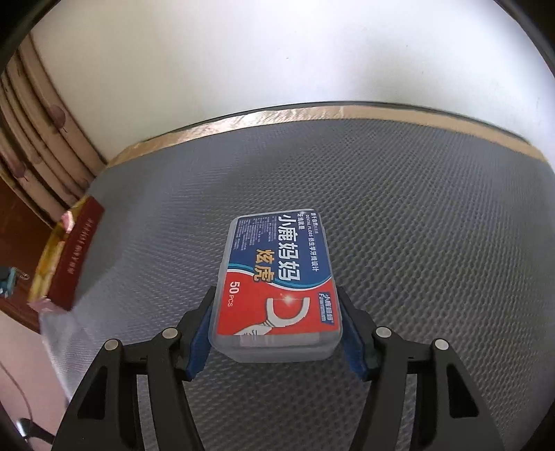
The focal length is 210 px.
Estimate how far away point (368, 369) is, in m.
0.058
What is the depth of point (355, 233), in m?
0.174
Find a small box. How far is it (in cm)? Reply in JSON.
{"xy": [276, 304], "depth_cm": 8.9}
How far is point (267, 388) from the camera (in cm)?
12.4
